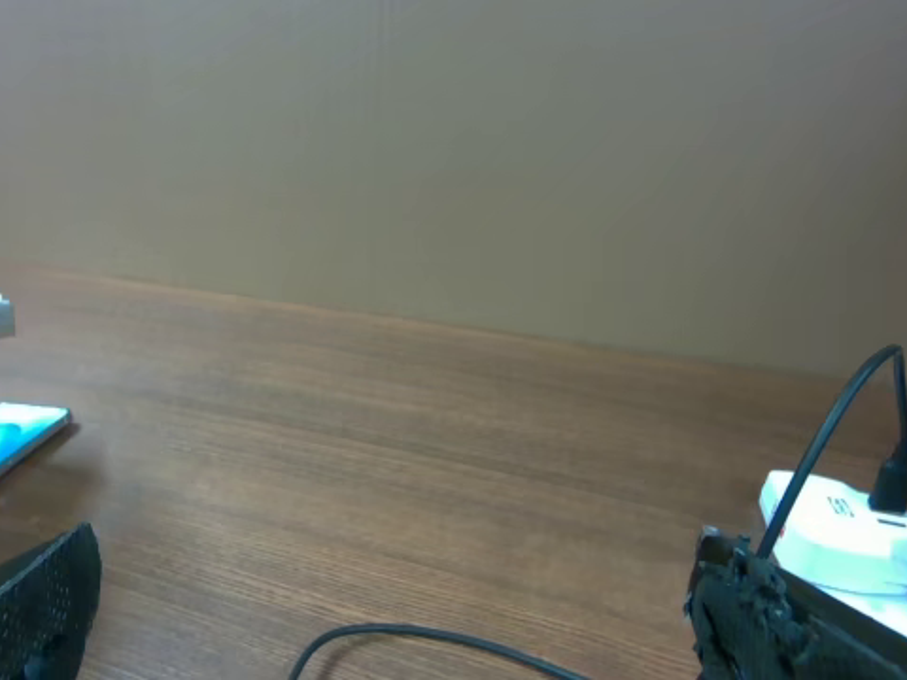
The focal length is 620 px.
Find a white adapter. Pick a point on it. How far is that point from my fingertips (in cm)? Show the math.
Where the fingertips would meet: at (395, 563), depth ≈ 9.5 cm
White adapter: at (866, 550), depth ≈ 28.6 cm
Ahead = object depth − fingertip depth = 28.6 − 9.5 = 19.1 cm
Right of the fingertips ≈ 22.2 cm
Down from the fingertips ≈ 6.5 cm
Straight-line distance = √(ahead² + right² + down²) = √(19.1² + 22.2² + 6.5²) = 30.0 cm
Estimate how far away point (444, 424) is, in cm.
47.2
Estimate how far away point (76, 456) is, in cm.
41.9
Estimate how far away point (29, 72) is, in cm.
65.9
